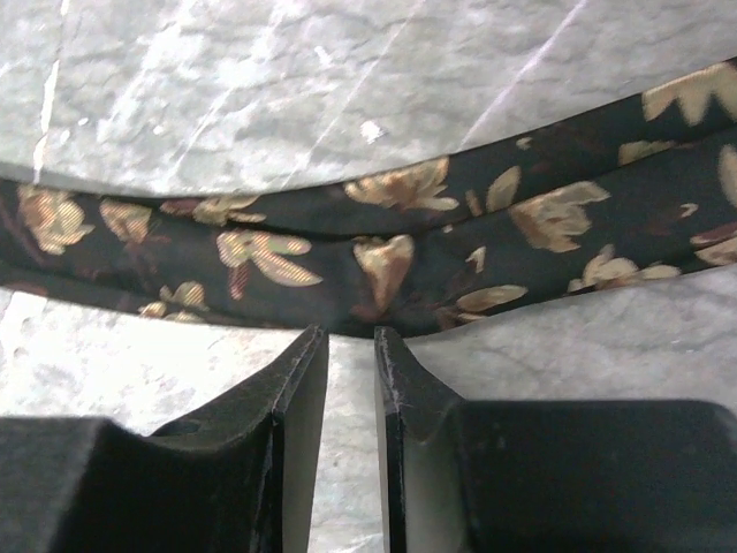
distance camera to the spot at pixel (33, 161) (m):
0.183
the spot at pixel (372, 422) range from camera (m):
0.182
the spot at pixel (650, 207) depth (m):
0.152
the spot at pixel (25, 245) compared to the spot at pixel (671, 240), nearer:
spot at pixel (671, 240)
